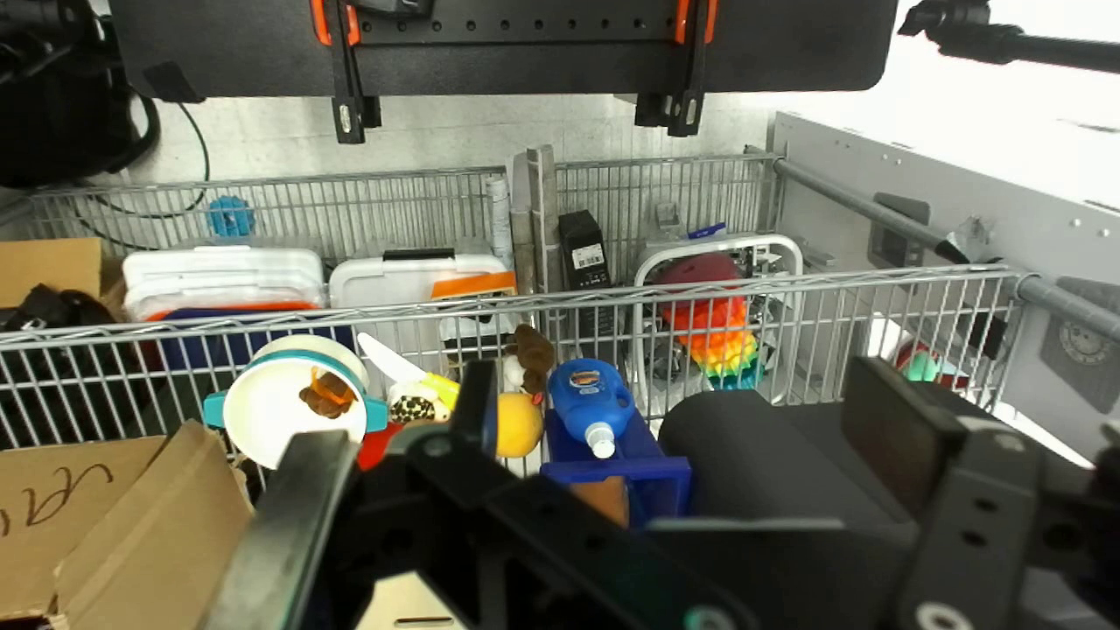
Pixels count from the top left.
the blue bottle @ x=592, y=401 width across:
2.8 in
